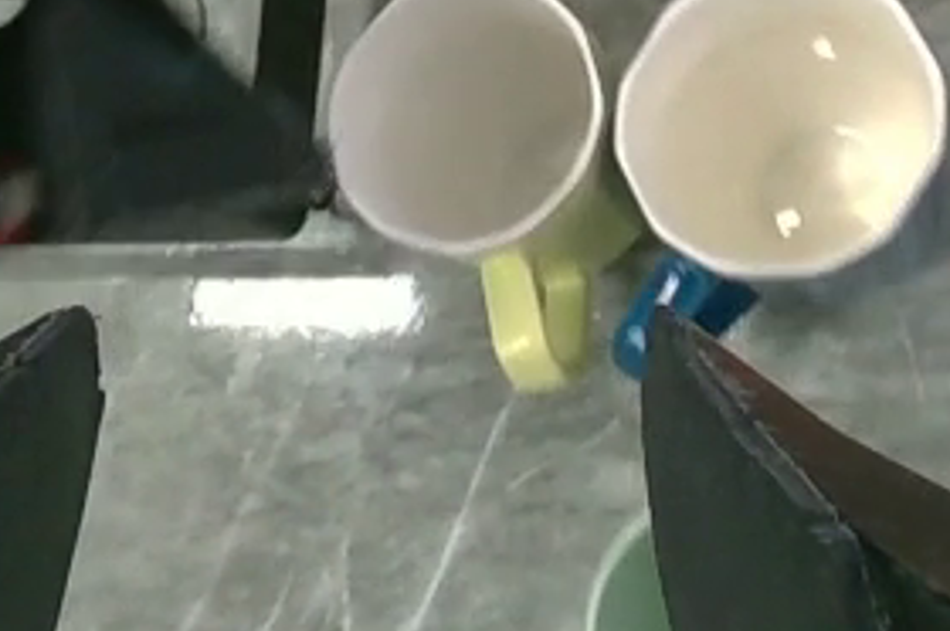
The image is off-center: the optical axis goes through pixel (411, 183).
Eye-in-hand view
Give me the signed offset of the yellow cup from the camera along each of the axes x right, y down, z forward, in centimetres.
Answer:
(1.8, -2.2, 38.9)
